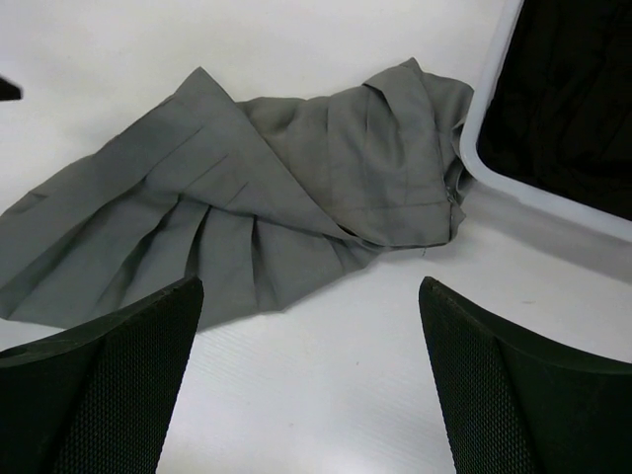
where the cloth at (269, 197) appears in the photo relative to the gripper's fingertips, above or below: Above.
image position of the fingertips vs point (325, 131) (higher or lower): Lower.
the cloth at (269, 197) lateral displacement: Left: 50 mm.
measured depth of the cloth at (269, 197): 381 mm.
